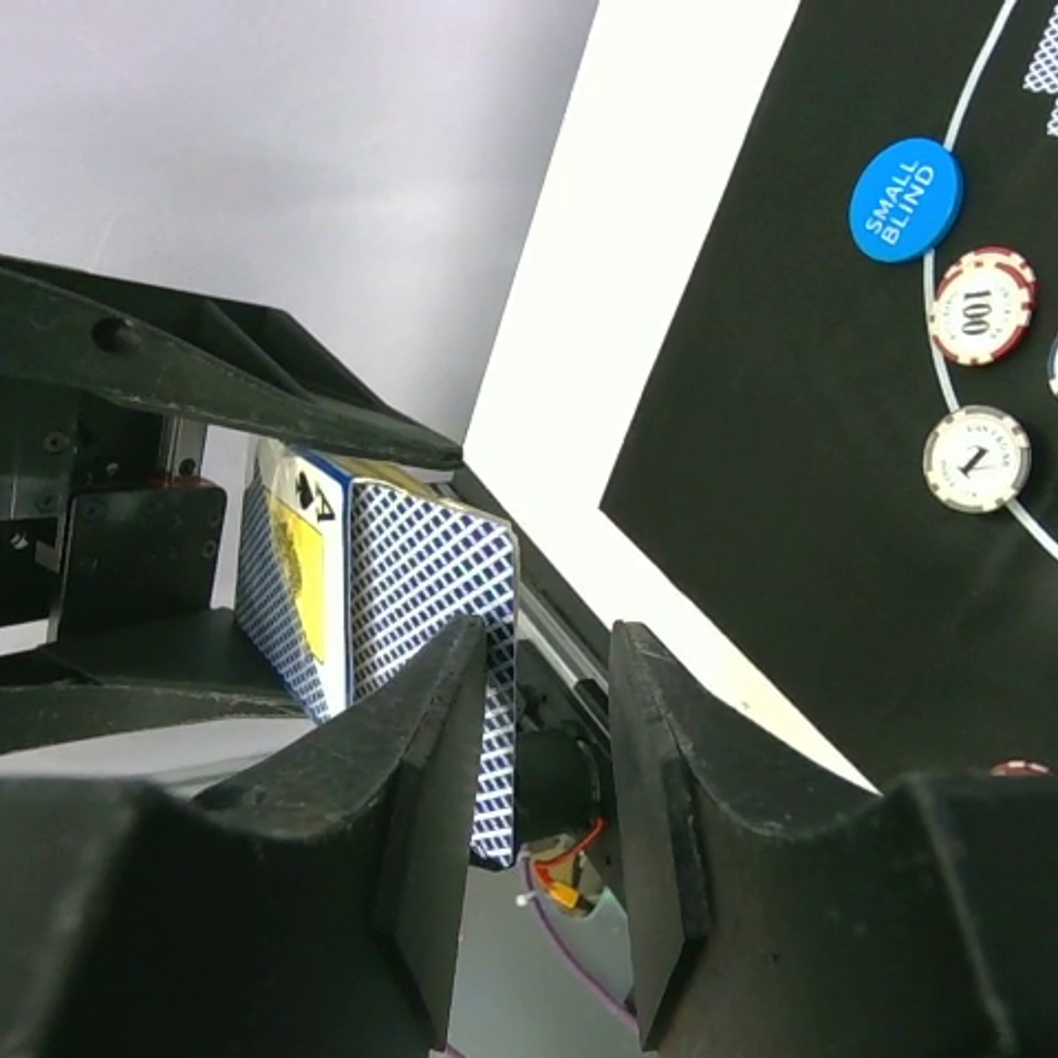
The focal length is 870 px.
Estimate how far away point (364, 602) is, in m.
0.180
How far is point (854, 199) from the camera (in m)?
0.380
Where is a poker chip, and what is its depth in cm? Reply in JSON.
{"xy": [979, 446], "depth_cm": 32.4}
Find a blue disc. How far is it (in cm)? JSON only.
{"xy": [907, 199], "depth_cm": 36.0}
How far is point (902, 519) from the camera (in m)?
0.369
